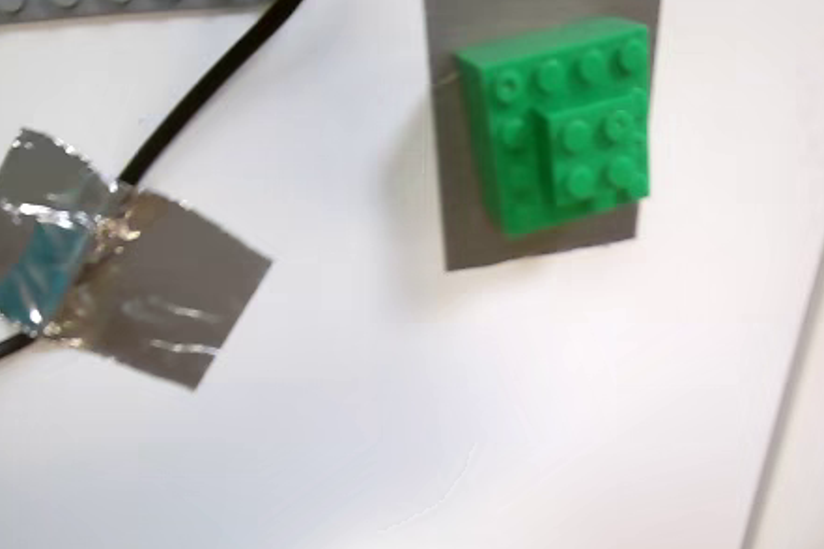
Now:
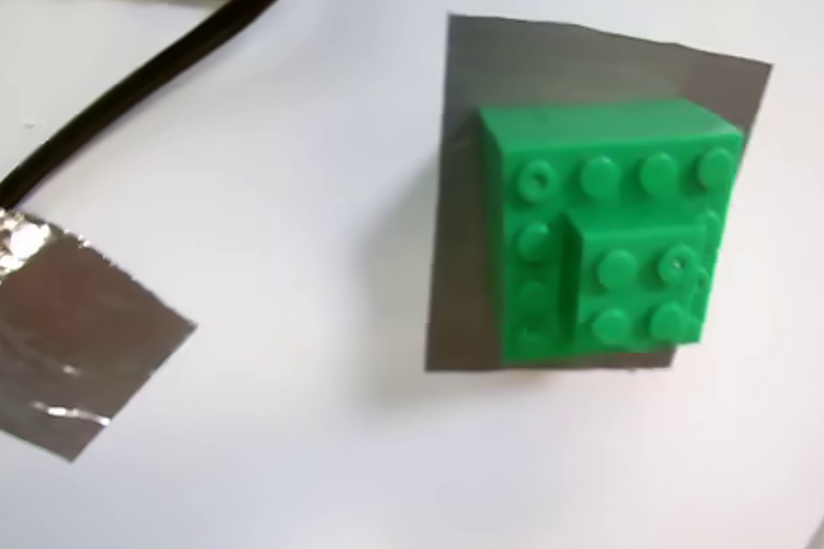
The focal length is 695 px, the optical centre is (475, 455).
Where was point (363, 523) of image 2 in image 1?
[416, 417]
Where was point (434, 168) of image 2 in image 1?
[428, 103]
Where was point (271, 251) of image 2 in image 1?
[319, 190]
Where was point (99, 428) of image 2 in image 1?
[212, 358]
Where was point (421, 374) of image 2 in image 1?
[442, 275]
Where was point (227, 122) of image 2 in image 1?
[276, 94]
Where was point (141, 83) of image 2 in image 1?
[218, 74]
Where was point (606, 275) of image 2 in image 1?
[569, 140]
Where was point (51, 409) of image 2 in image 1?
[174, 348]
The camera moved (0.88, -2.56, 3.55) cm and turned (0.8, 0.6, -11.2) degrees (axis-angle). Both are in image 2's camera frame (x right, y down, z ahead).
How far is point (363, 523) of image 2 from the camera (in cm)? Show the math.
In image 1: (416, 417)
Lens distortion: small
Without the rotation = (416, 417) rotated by (-0.8, -0.6, 11.2) degrees = (416, 415)
Shift in y = 415 - 523 = -108 px
Pixels from centre = 415 - 455 = -40 px
Depth = (focal length * move down - pixels from centre * move ahead) / shift = (695 * (-2.56) - (-40) * 3.55) / (-108) = (-1779.2 - (-142)) / (-108) = -1637.2 / (-108) = 15.2 cm
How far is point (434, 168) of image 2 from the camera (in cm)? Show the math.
In image 1: (428, 103)
Lens distortion: small
Without the rotation = (428, 103) rotated by (-0.8, -0.6, 11.2) degrees = (489, 112)
Shift in y = 112 - 168 = -56 px
Pixels from centre = 112 - 455 = -343 px
Depth = (focal length * move down - pixels from centre * move ahead) / shift = (695 * (-2.56) - (-343) * 3.55) / (-56) = (-1779.2 - (-1217.65)) / (-56) = -561.55 / (-56) = 10.0 cm
